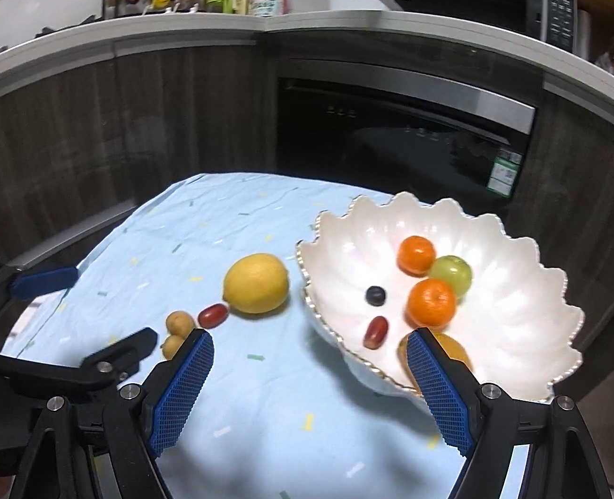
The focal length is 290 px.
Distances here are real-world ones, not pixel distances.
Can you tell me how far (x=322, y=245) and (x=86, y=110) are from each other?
50.5cm

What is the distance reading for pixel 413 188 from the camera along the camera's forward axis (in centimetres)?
56.2

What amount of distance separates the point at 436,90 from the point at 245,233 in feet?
1.355

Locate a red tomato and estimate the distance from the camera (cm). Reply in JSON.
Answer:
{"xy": [375, 332], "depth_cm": 23.1}

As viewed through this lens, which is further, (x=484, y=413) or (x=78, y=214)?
(x=78, y=214)

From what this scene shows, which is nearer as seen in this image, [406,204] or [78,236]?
[406,204]

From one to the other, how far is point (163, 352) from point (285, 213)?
0.868ft

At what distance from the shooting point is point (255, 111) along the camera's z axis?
0.704 m

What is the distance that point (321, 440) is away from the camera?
0.569 ft

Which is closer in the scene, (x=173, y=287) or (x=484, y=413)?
(x=484, y=413)

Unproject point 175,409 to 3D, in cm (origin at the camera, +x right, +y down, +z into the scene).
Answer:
(-4.1, 5.0, 7.4)

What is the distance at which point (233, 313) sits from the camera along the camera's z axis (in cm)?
26.8

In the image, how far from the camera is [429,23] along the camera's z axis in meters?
0.349

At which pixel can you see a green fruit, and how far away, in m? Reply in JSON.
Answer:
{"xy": [451, 275], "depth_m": 0.258}

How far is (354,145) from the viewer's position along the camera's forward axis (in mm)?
608

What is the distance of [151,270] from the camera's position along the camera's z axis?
303 mm

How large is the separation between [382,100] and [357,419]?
1.791 ft

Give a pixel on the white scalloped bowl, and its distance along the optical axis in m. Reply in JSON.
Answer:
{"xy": [518, 304], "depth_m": 0.254}

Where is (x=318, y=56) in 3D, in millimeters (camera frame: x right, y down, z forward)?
(25, -432, 548)

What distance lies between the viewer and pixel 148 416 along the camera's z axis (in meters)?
0.063

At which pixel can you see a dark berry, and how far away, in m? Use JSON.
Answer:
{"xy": [375, 296], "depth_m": 0.273}

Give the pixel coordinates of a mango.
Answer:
(446, 349)
